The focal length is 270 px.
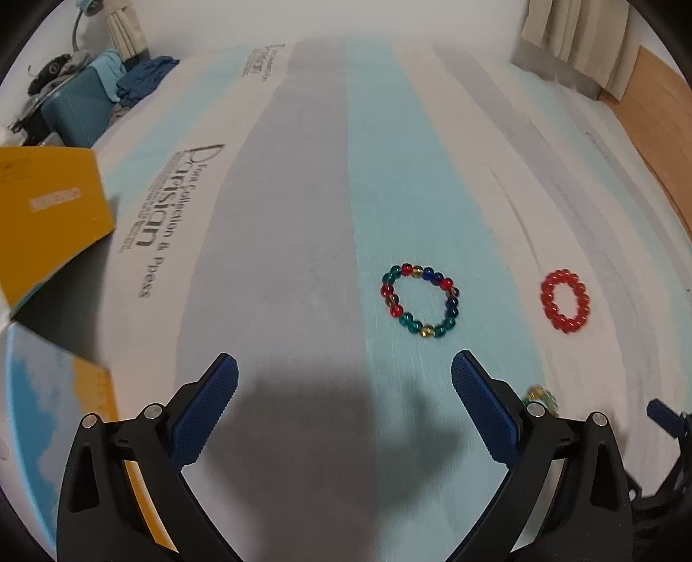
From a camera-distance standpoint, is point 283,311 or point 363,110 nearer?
point 283,311

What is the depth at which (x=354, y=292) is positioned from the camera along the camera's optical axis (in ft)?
0.67

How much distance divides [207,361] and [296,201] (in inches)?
6.76

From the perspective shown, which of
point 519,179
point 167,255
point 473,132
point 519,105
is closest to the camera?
point 167,255

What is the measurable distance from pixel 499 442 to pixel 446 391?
109 millimetres

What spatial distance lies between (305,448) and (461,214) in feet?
0.84

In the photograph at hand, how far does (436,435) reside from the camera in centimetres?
15.2

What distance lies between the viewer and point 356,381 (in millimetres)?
172

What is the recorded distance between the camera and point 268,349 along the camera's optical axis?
18.1 centimetres

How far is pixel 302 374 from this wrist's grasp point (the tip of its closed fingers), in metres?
0.06

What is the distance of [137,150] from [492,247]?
0.61 m

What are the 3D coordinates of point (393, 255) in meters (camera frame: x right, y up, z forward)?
(0.043, 0.024, 0.224)

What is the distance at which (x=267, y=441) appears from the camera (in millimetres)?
149

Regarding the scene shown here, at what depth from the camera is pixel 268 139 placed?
324mm

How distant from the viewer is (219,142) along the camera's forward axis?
33.0 centimetres

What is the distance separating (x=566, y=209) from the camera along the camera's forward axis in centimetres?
27.2

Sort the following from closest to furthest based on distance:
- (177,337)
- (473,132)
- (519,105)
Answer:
(177,337) → (473,132) → (519,105)

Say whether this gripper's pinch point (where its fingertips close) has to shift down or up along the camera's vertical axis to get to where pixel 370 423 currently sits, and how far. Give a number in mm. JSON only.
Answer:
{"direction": "down", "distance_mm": 57}

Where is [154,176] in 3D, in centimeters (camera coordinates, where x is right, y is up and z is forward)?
(-28.3, 16.1, 29.9)

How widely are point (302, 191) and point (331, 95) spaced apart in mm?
291

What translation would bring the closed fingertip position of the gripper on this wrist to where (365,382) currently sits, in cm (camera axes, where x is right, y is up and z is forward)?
(1.5, -3.2, 4.1)

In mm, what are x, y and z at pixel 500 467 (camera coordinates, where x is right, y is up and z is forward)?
(115, -135, 135)

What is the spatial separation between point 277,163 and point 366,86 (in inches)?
12.41

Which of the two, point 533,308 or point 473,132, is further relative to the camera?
point 473,132

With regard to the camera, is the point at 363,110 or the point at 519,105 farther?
the point at 519,105

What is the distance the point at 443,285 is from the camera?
0.21 meters

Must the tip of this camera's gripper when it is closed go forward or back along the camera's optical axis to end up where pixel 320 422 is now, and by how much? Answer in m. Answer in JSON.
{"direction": "forward", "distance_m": 0.027}
